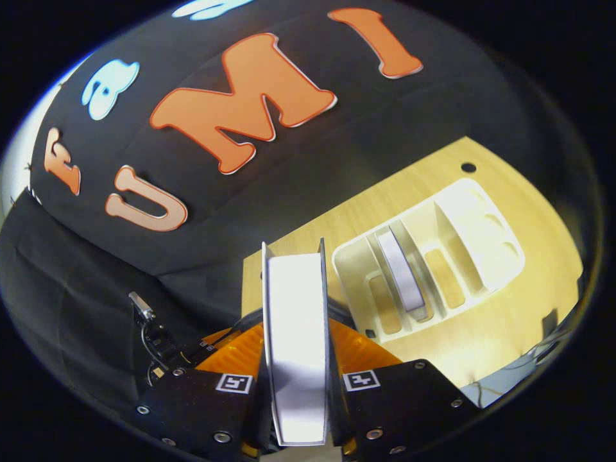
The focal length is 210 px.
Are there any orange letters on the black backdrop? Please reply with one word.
Yes
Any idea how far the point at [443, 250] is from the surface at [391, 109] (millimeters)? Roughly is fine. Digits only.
453
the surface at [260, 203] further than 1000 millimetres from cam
no
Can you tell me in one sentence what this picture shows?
A gripper holds a book-like object with white page edges near a wooden table, where a white slotted holder has a similar object in it, with large orange and blue letters on a black backdrop behind.
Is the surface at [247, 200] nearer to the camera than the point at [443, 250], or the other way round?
point at [443, 250]
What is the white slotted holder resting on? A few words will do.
A light wooden tabletop
